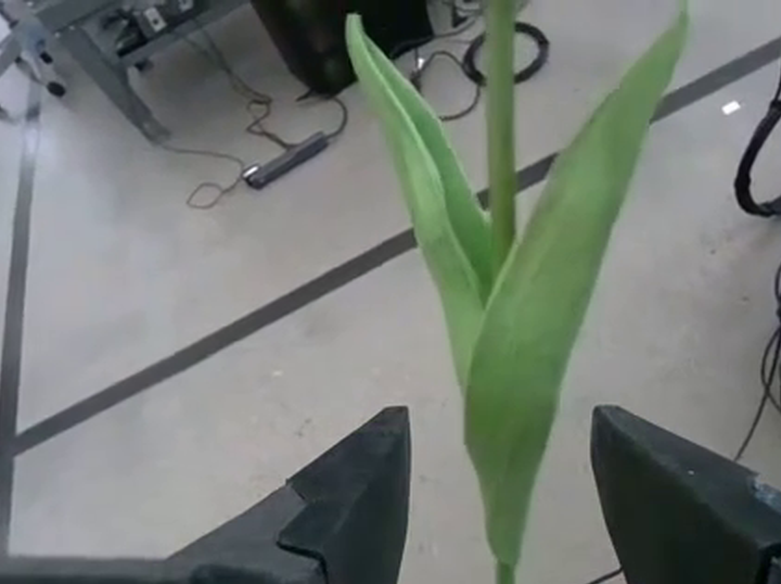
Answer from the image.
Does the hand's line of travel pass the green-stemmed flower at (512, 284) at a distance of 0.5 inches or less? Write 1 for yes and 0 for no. 0
